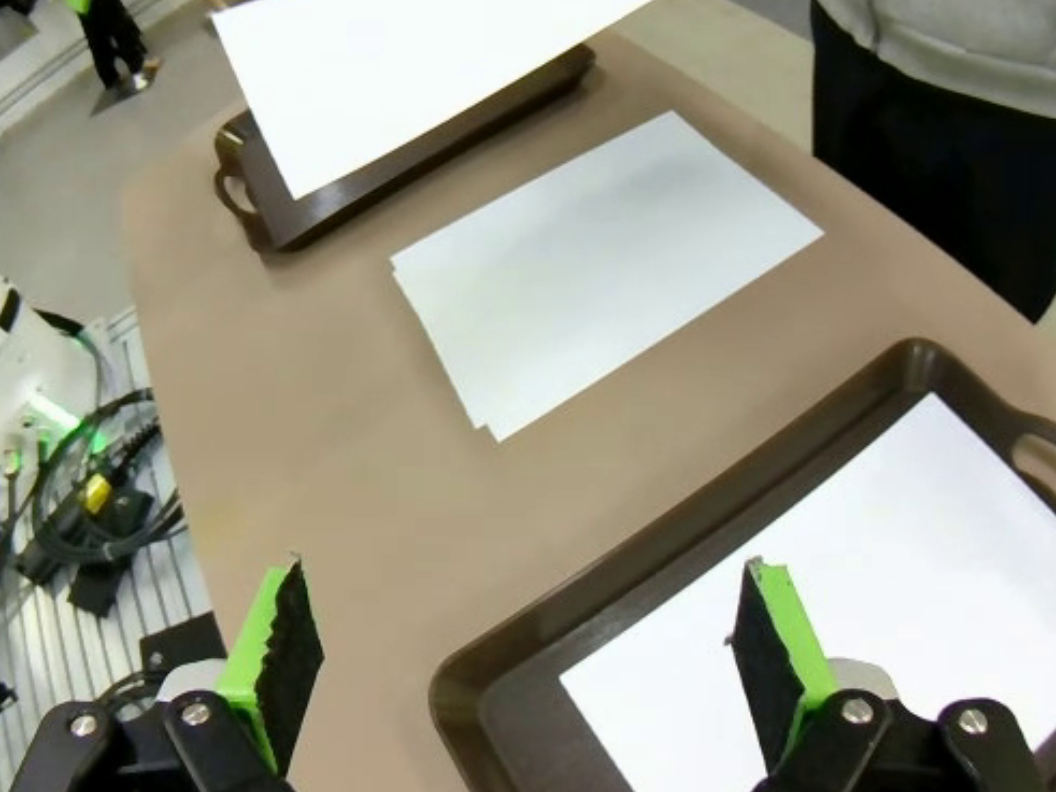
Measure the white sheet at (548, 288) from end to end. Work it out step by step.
True size ≈ 29.8 cm
Opposite edges: (439, 354), (745, 170)
Size in the image = sqrt((745 - 439)^2 + (354 - 170)^2) = 357 px
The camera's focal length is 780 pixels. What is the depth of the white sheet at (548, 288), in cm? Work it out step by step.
Depth = focal length * true size / size in the image = 780 * 29.8 / 357 = 65.1 cm
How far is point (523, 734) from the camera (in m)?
0.411
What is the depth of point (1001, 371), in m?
0.457
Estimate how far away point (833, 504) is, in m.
0.439
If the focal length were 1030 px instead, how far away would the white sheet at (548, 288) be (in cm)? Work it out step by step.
Depth = focal length * true size / size in the image = 1030 * 29.8 / 357 = 86.0 cm
